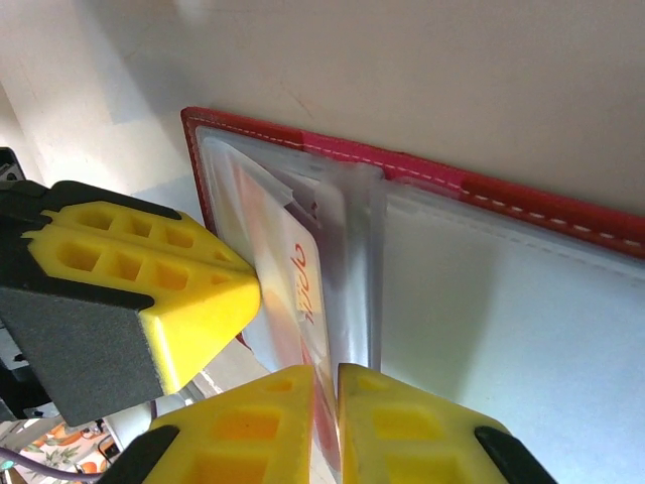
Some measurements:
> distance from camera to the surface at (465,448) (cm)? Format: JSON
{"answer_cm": 5.8}
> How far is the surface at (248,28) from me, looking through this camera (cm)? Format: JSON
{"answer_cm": 9.7}
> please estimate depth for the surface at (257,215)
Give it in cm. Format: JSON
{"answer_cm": 11.0}
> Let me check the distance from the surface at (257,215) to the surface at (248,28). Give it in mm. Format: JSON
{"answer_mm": 47}
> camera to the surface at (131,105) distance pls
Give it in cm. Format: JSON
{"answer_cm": 17.8}
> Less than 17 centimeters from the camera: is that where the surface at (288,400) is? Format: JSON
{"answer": true}
